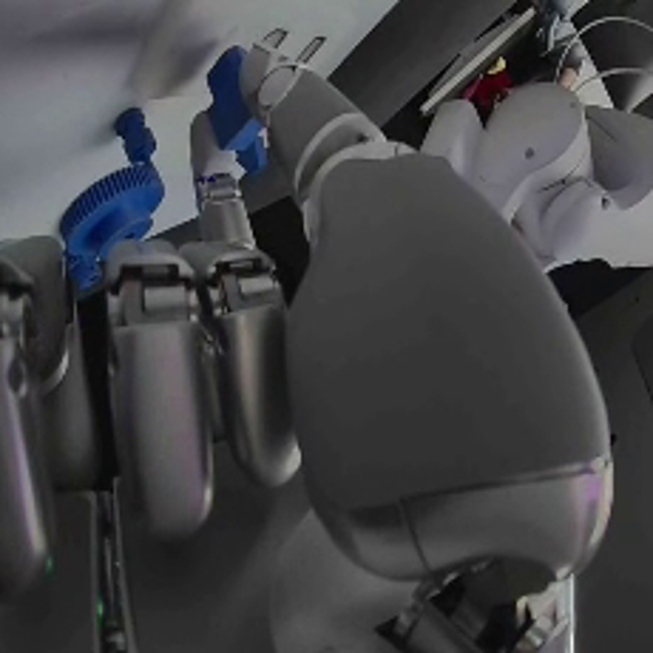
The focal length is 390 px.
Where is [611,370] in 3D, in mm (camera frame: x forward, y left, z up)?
(2113, -1823, -329)

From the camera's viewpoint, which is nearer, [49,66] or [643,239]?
[49,66]

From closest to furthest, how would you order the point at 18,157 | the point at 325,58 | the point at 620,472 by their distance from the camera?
the point at 18,157 → the point at 325,58 → the point at 620,472

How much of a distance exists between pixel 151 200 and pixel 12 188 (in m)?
0.085

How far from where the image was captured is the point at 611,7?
0.951m

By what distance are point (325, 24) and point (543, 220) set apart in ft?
0.591

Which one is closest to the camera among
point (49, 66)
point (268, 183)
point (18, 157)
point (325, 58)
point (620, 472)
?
point (49, 66)

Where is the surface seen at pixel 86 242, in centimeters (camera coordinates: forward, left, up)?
(18.0, 13.0, 3.0)

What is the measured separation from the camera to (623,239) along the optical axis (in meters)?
0.232

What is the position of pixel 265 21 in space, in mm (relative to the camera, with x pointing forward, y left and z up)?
(130, 24, 97)

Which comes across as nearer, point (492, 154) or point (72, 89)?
point (72, 89)

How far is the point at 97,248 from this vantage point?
18.2cm

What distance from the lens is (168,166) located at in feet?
0.670

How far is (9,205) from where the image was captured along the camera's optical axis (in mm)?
121

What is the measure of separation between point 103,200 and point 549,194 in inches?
10.60

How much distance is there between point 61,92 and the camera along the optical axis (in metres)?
0.094

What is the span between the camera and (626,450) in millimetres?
1641

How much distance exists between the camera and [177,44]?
0.352ft

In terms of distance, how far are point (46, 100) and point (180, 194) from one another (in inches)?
6.60

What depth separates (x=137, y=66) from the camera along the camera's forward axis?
0.111 meters

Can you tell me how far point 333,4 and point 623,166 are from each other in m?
0.239

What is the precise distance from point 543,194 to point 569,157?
0.028m
